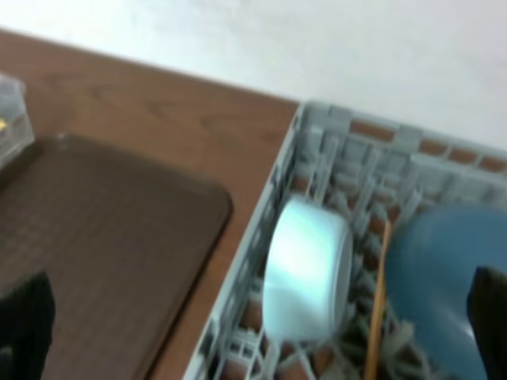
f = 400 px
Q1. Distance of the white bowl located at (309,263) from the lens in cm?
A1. About 28.9 cm

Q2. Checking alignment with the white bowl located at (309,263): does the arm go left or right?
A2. Right

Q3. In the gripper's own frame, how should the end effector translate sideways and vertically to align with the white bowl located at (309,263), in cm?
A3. Right by 3.1 cm and down by 12.0 cm

